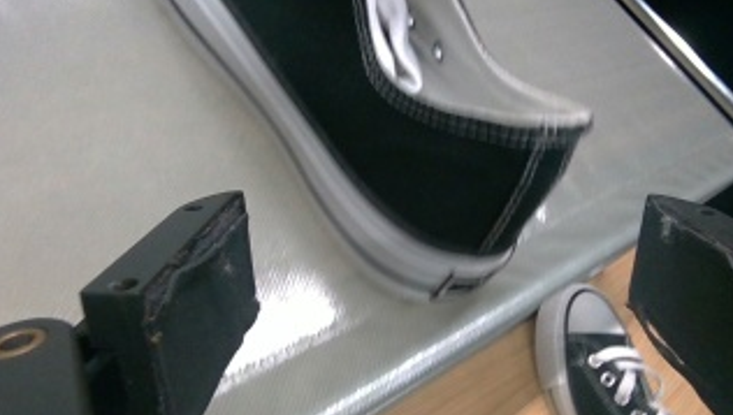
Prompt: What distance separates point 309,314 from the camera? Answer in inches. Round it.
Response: It's 15 in away.

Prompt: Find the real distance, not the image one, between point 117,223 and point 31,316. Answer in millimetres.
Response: They're about 77 mm apart.

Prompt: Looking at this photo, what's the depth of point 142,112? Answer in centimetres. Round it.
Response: Somewhere near 42 cm.

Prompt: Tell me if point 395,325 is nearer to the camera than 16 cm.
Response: nope

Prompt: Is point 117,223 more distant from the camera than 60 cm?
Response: nope

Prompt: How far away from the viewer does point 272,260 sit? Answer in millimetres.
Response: Around 383 mm.

